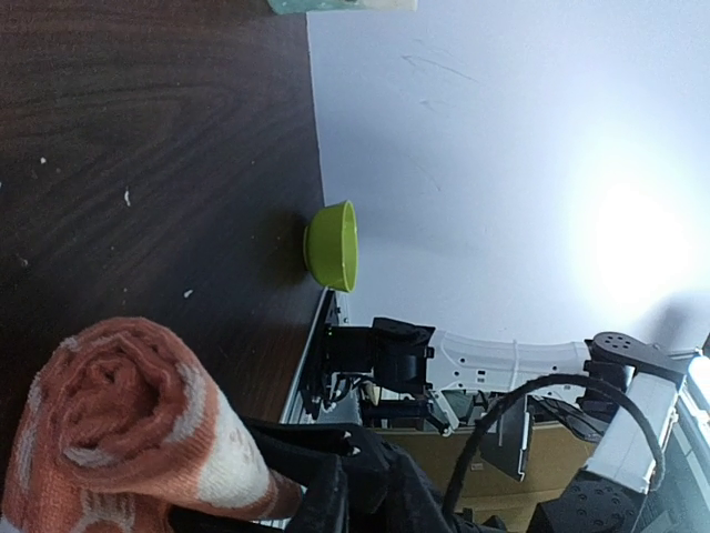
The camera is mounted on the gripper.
Q: How far is the spot at pixel 596,109 from where the picture was taken? (Unit: cm) No need to be exact.
A: 49
Q: Range to the spot at pixel 455,338? (Unit: cm) No need to be exact.
A: 44
Q: Estimate the distance between the camera and the spot at pixel 467,201. (Unit: cm) No need to be exact.
A: 58
Q: Check if the spot at pixel 171,307 is closer to camera than the spot at pixel 202,436.
A: no
Q: What is the distance between the camera and the spot at pixel 230,298? (Unit: cm) No need to be exact.
A: 24
Q: Looking at this photo, what's the depth of the spot at pixel 402,285? (Unit: cm) No need to be exact.
A: 66
